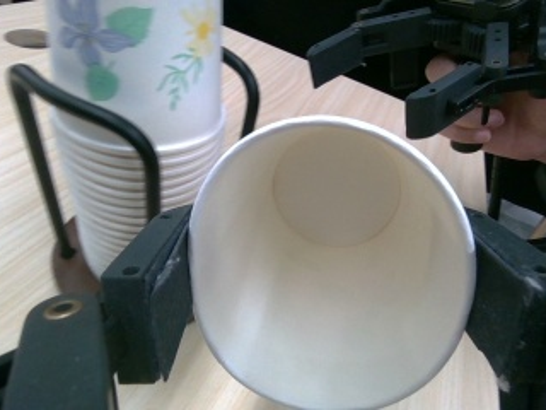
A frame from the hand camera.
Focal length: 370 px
Relative to the camera, the surface at (347, 168) sits at a depth of 11.5 centimetres.
The 3D distance between the surface at (400, 390) and the surface at (106, 222) comes to 14.1 centimetres.
Seen from the camera, the surface at (106, 222) lies at a depth of 16.9 centimetres.
